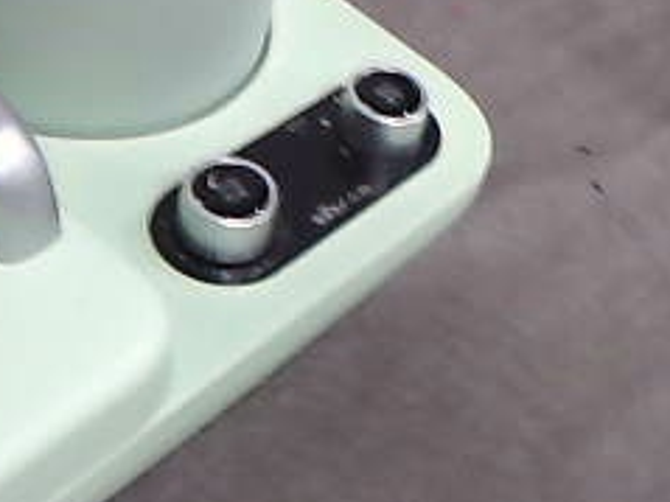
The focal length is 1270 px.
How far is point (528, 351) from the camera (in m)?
0.511
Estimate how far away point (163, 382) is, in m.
0.375
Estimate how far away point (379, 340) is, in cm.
49.7
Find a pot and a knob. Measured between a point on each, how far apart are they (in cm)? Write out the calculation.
Pot: pixel (116, 23), depth: about 41.6 cm
Knob: pixel (228, 197), depth: about 42.7 cm
Gap across the image: about 6.6 cm
Depth gap = 42.7 - 41.6 = 1.1 cm
Straight-line distance = sqrt(gap across the image^2 + depth gap^2) = sqrt(6.6^2 + 1.1^2) = 6.7 cm
